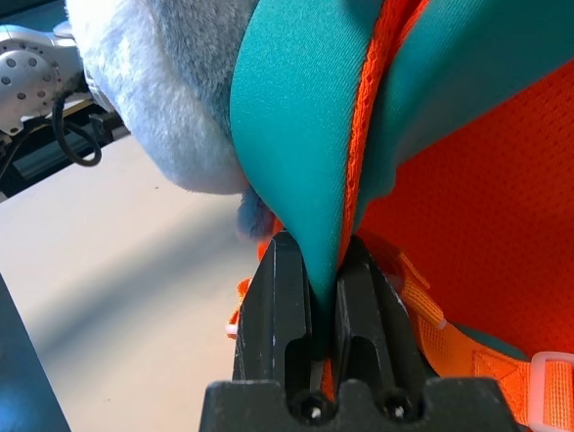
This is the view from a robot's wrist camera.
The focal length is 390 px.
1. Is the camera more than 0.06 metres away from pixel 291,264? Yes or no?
yes
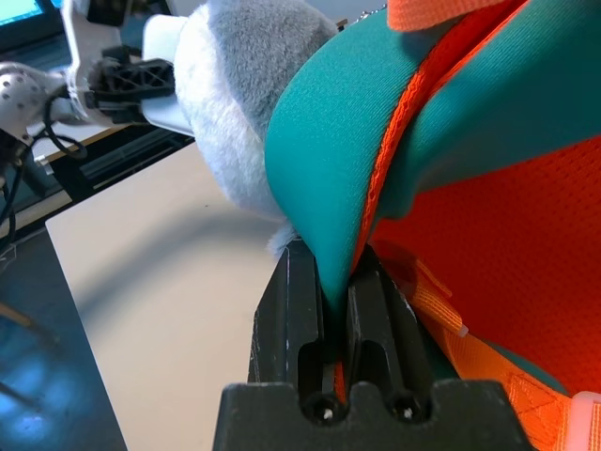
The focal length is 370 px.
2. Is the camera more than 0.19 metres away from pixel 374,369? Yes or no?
no
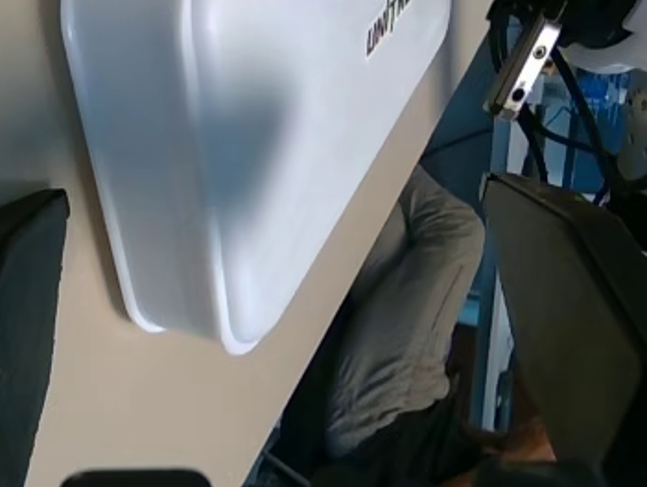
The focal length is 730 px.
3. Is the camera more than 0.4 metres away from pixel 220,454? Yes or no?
no
